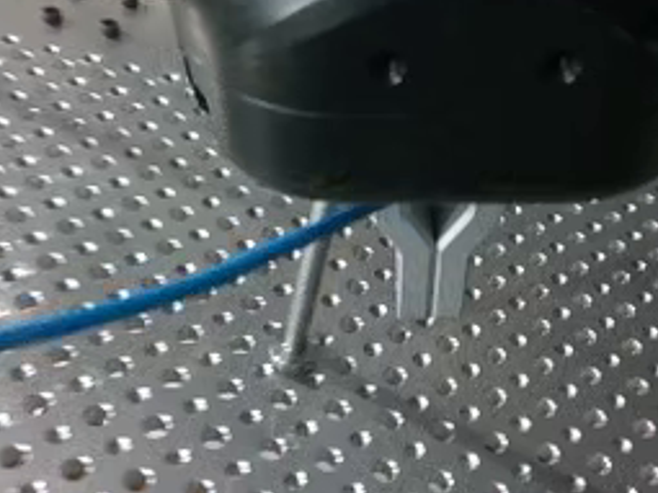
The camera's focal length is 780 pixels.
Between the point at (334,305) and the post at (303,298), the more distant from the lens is the point at (334,305).
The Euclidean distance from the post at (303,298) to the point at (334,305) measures 2.0 inches.
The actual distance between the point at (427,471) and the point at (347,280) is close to 3.5 inches.
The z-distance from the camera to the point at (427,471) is 10.8 inches.
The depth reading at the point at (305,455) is 10.7 inches.
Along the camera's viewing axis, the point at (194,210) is 13.6 inches out.
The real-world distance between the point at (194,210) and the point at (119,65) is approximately 4.2 inches.
